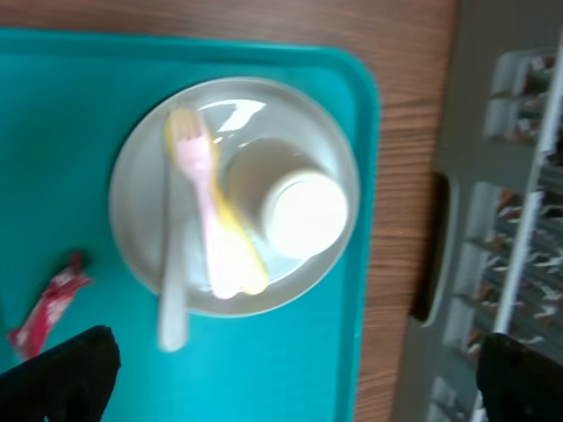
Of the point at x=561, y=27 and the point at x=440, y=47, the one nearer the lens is the point at x=561, y=27.
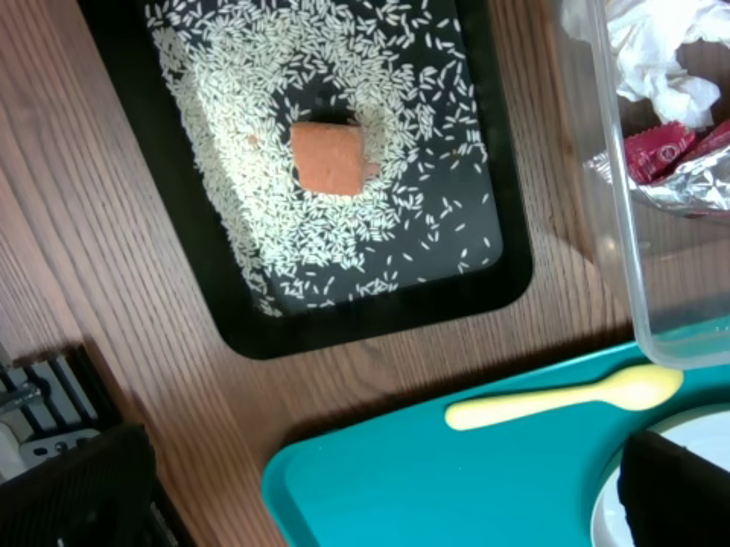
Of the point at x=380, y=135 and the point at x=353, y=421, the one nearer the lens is the point at x=380, y=135.
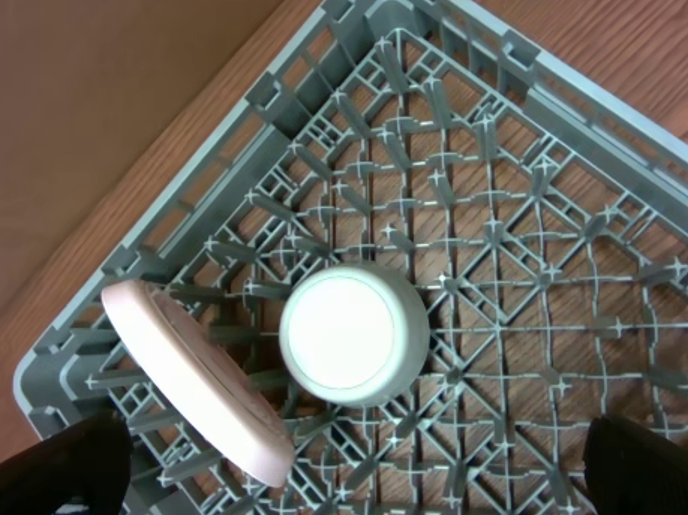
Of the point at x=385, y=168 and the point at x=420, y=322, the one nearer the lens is the point at x=420, y=322.
